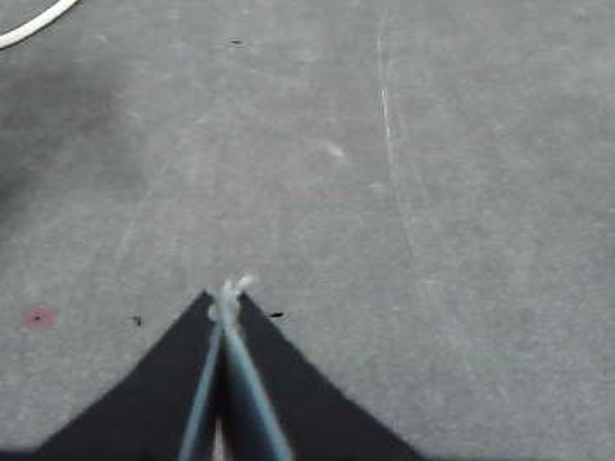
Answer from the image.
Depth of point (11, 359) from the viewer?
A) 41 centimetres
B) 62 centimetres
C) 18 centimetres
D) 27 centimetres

D

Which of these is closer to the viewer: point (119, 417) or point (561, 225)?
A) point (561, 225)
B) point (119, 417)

B

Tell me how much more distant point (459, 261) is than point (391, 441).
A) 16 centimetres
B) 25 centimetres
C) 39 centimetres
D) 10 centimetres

B

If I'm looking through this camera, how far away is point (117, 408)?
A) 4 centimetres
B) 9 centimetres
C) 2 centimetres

B

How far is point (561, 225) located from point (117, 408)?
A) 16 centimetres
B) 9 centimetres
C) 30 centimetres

C

